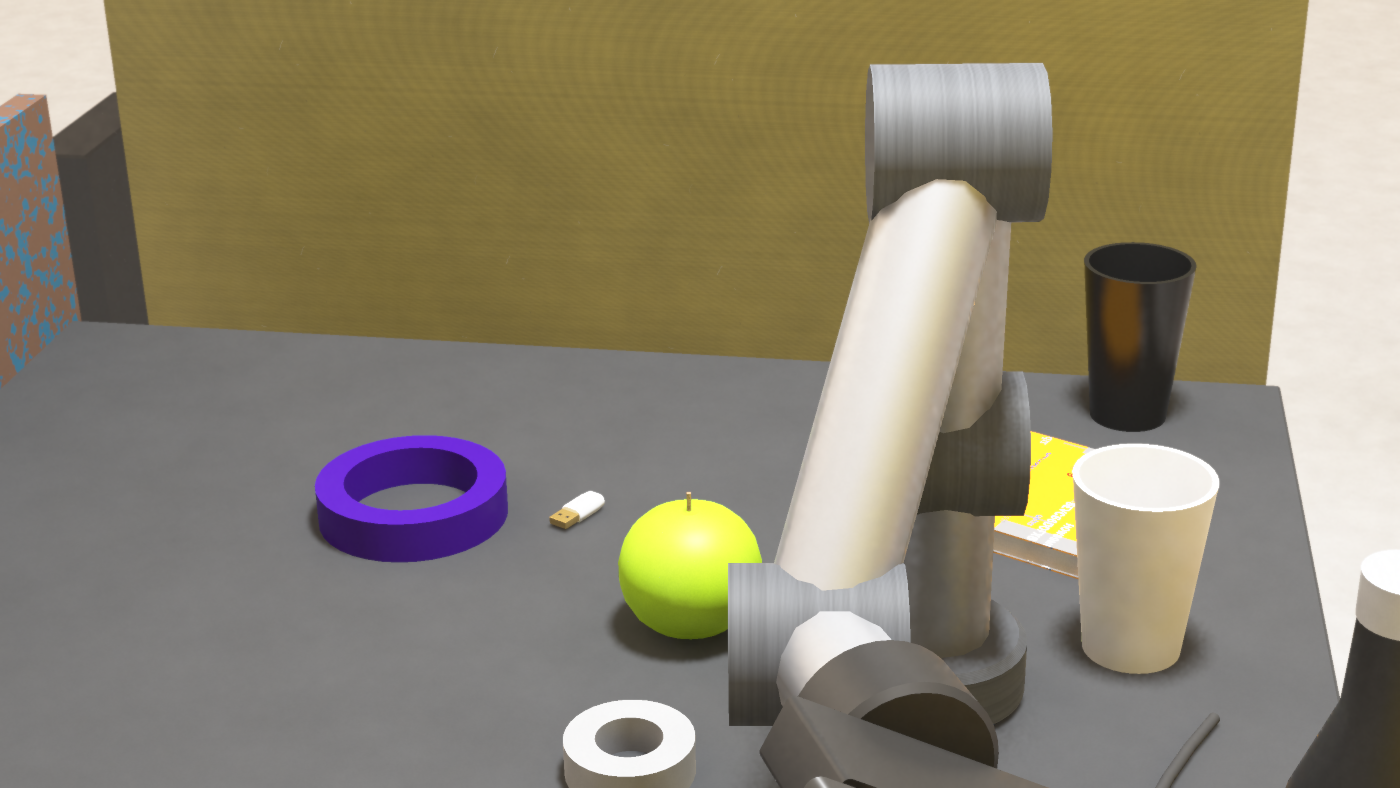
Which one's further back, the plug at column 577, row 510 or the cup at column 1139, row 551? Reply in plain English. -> the plug
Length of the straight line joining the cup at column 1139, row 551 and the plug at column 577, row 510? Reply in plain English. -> Straight line: 33.5cm.
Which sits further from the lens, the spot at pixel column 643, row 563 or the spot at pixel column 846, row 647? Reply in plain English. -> It's the spot at pixel column 643, row 563.
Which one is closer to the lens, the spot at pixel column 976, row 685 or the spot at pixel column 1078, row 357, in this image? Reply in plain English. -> The spot at pixel column 976, row 685, by the look of it.
